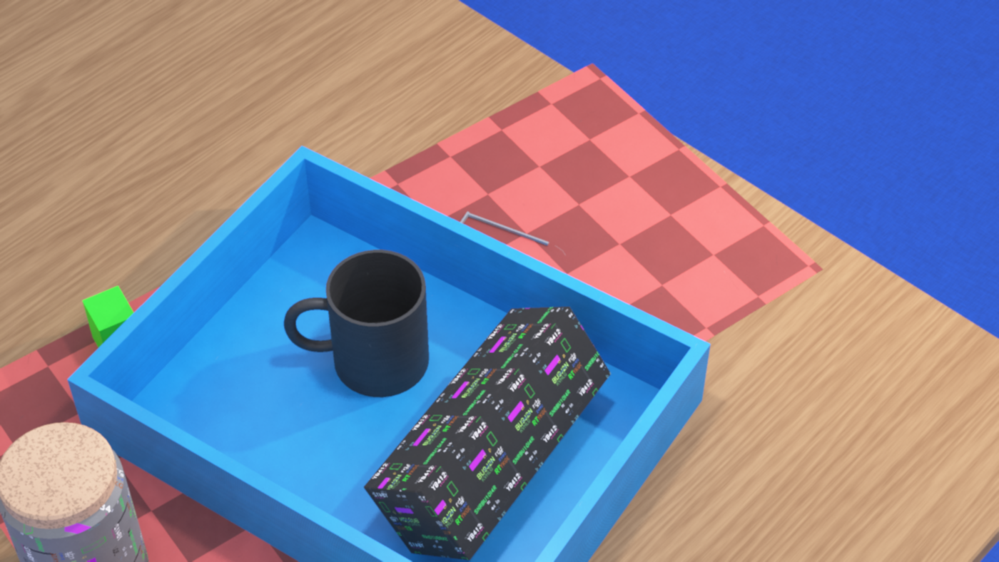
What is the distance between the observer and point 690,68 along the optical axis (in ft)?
9.653

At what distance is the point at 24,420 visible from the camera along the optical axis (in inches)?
56.22

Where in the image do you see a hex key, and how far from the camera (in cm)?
[503,227], 155.9 cm

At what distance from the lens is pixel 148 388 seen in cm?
144.5

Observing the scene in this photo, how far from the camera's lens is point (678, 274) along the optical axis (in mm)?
1528

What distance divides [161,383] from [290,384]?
10.6cm

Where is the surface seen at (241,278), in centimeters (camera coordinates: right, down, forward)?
(-22.0, -0.2, 150.8)

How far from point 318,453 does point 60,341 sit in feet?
0.826

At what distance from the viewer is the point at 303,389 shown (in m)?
1.445

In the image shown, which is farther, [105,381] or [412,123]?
[412,123]

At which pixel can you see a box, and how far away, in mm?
[488, 432], 1314 mm

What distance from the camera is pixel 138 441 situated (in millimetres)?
1364

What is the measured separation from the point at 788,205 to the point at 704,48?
0.373 metres

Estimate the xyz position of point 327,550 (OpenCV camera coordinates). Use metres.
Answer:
(-0.127, 0.198, 1.299)

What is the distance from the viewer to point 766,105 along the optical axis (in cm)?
288.5

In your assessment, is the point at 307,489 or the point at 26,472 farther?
the point at 307,489

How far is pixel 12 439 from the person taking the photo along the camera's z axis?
141.6 cm

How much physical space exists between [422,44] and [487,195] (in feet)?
0.690

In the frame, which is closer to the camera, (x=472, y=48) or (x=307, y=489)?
(x=307, y=489)
